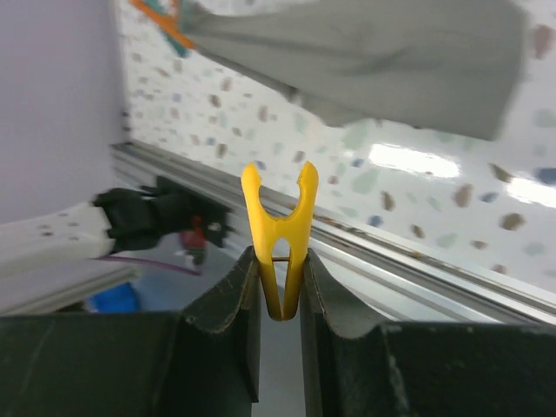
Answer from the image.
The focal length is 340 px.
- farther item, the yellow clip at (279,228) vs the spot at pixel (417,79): The spot at pixel (417,79)
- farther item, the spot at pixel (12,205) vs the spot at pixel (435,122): The spot at pixel (12,205)
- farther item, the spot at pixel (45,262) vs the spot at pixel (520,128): The spot at pixel (45,262)
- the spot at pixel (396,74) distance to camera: 11.0 inches
